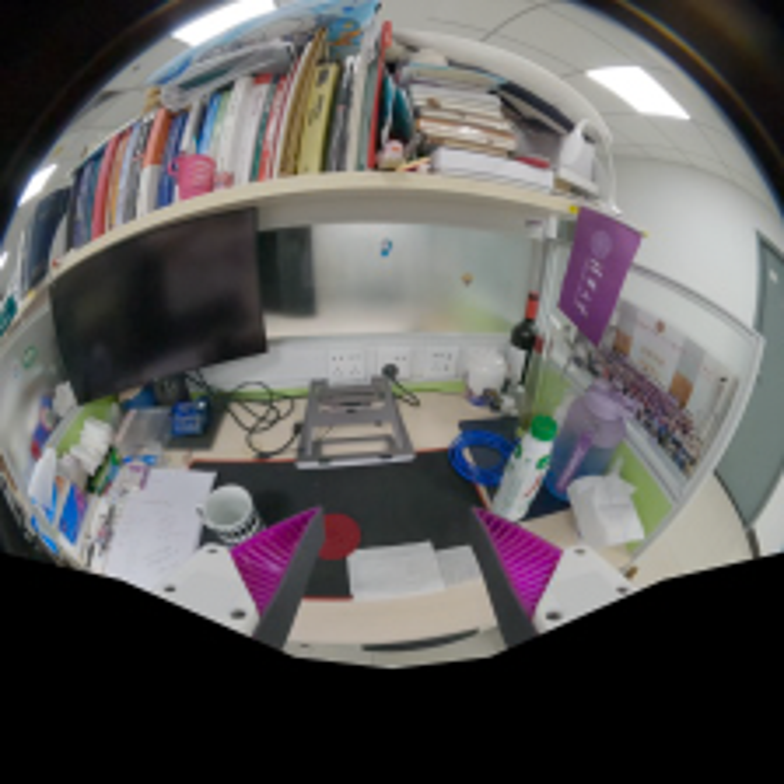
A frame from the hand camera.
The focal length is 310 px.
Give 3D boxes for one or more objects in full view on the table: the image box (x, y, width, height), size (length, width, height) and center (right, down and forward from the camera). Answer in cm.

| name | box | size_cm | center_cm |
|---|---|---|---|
| white tissue pack | [567, 472, 77, 74] | [16.1, 10.8, 11.2] | [35.8, 22.1, 38.9] |

